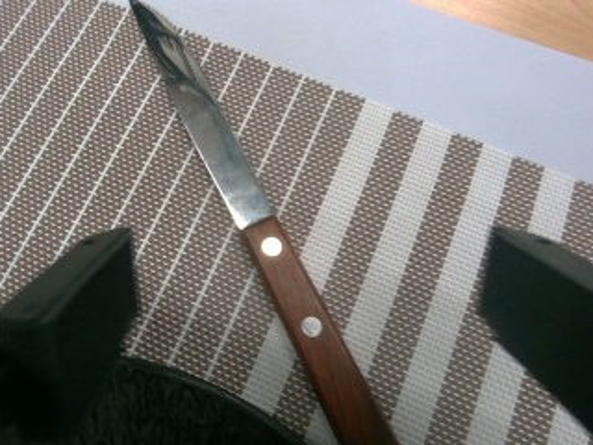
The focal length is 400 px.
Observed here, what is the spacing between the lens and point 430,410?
0.125 metres

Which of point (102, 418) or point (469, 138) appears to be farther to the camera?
point (469, 138)

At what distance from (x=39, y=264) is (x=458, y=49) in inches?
6.76

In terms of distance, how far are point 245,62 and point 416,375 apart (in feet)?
0.409

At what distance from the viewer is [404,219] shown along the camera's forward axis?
14.0cm

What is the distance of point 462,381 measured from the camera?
128 millimetres

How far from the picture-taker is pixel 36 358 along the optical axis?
5.8 centimetres

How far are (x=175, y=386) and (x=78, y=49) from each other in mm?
131

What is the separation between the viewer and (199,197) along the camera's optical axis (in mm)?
137

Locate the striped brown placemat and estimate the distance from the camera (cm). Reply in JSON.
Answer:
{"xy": [454, 212], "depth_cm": 14.1}

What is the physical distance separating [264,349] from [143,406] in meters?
0.039

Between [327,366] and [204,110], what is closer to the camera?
[327,366]

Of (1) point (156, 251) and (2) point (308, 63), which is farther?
(2) point (308, 63)

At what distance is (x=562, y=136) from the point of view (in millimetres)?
152

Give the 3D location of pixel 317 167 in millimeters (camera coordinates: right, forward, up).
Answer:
(7, 143, 19)

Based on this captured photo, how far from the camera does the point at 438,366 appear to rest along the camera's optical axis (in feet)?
0.421

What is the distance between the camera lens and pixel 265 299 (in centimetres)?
13.0

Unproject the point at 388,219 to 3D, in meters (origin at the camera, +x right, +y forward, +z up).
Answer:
(0.031, 0.139, 0.001)
